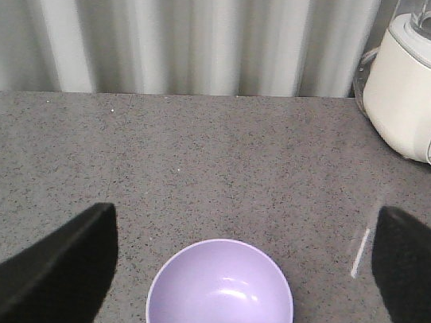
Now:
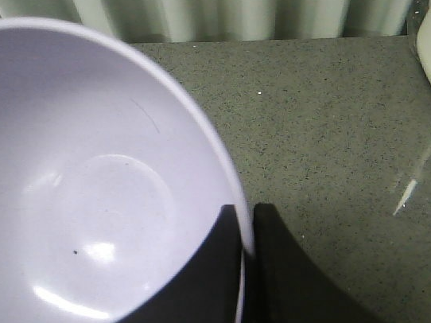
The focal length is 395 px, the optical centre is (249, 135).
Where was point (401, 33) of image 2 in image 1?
[349, 96]
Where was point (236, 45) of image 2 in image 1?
[205, 98]
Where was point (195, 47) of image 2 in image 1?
[166, 98]
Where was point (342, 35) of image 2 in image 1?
[298, 95]
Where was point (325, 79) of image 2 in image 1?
[286, 127]
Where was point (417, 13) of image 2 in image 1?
[360, 79]
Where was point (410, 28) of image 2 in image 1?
[356, 89]
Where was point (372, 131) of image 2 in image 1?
[331, 169]
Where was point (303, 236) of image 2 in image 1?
hidden
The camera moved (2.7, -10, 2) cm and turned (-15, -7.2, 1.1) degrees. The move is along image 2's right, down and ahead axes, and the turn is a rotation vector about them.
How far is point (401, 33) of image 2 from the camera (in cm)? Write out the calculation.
Same point in image 1: (349, 96)
Lens distortion: small
With the camera's turn undone = (349, 96) rotated by (15, 7.2, -1.1) degrees = (411, -21)
Parallax in y = -21 - 33 = -54 px
Pixels from centre = -21 - 135 = -156 px
Depth = (focal length * move down - pixels from centre * move ahead) / parallax = (395 * (-10) - (-156) * 2) / (-54) = (-3950 - (-312)) / (-54) = -3638 / (-54) = 67.4 cm
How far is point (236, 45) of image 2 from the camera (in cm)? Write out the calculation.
Same point in image 1: (205, 98)
Lens distortion: small
With the camera's turn undone = (205, 98) rotated by (15, 7.2, -1.1) degrees = (252, -11)
Parallax in y = -11 - 45 = -56 px
Pixels from centre = -11 - 135 = -146 px
Depth = (focal length * move down - pixels from centre * move ahead) / parallax = (395 * (-10) - (-146) * 2) / (-56) = (-3950 - (-292)) / (-56) = -3658 / (-56) = 65.3 cm
